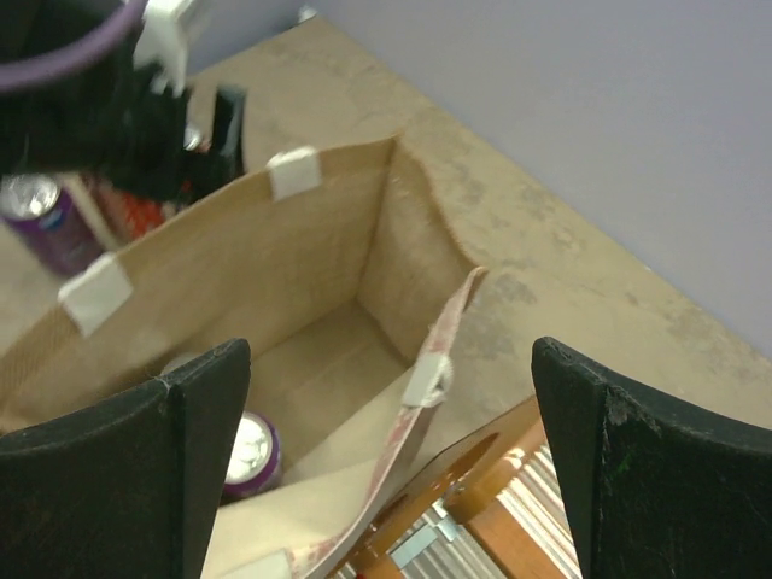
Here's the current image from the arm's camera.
[request] Give the pixel coordinates of a purple can.
[reply] x=251, y=452
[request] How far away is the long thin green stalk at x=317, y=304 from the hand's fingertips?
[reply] long thin green stalk not found
